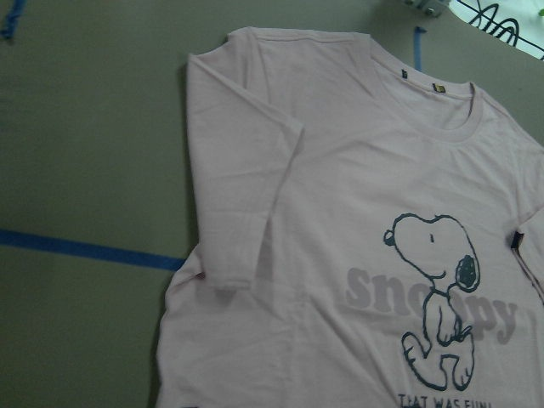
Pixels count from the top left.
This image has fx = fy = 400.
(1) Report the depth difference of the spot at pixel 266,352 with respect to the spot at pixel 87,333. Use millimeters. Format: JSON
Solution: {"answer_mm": 43}
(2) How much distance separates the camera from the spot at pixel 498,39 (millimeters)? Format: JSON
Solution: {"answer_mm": 570}
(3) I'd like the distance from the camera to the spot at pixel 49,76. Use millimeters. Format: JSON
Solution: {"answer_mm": 295}
